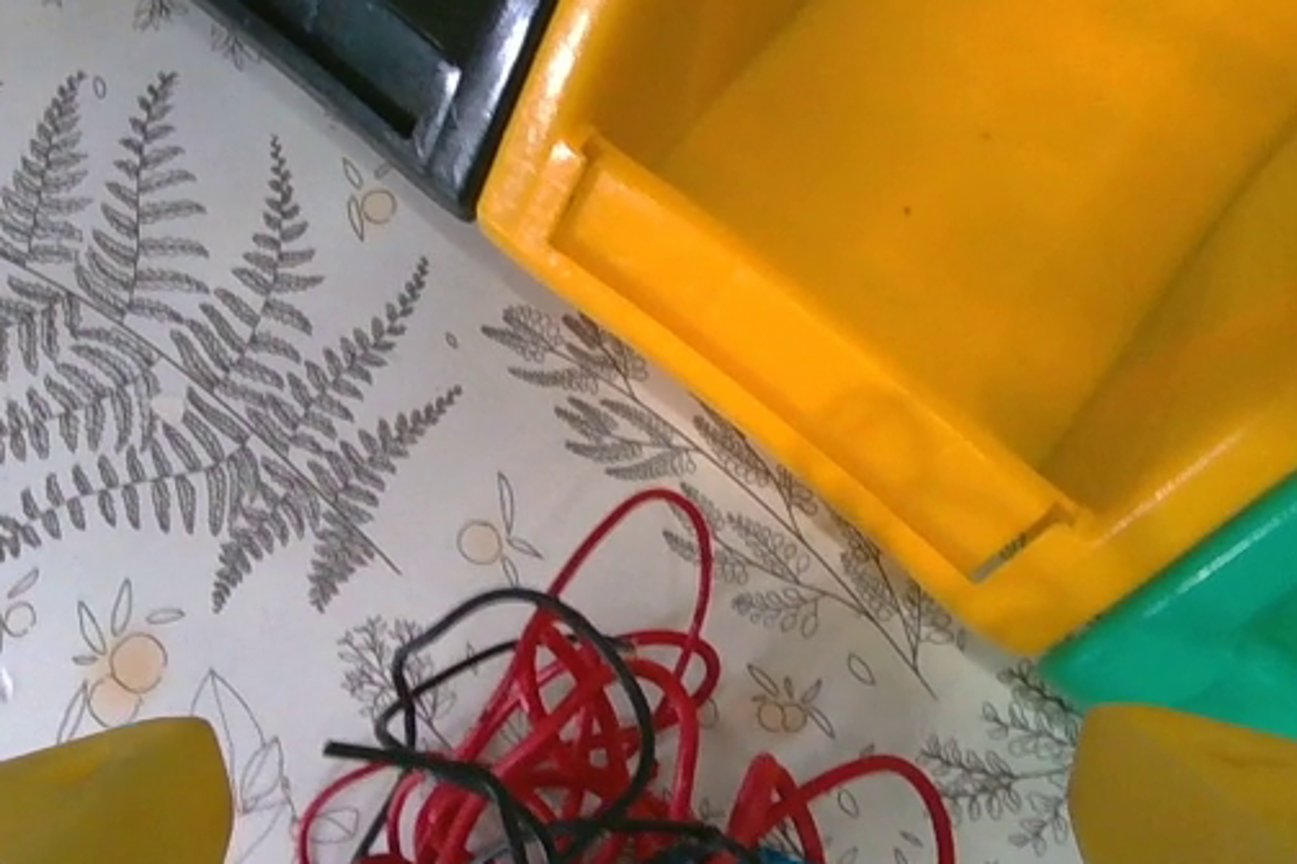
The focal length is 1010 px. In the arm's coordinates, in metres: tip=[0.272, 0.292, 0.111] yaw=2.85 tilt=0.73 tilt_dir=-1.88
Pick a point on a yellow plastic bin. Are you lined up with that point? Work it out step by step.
Yellow plastic bin: at (988, 112)
Spot straight below the gripper: (638, 722)
Offset right in the image ≈ 0.077 m
Offset up in the image ≈ 0.121 m
Image right, in the arm's axes = (cos(yaw), sin(yaw)) = (cos(2.85), sin(2.85)) = (-0.958, 0.287)
Image up, in the arm's axes = (-sin(yaw), cos(yaw)) = (-0.287, -0.958)
Move = offset right · image right + offset up · image up = 0.077 · (-0.958, 0.287) + 0.121 · (-0.287, -0.958) = (-0.108, -0.094) m
Target = tip + move = (0.272, 0.292) + (-0.108, -0.094) = (0.164, 0.198) m
Length of the move = √((-0.108)² + (-0.094)²) = 0.143 m
Lined up (within 0.02 m)? 0.143 ≥ 0.02, so no
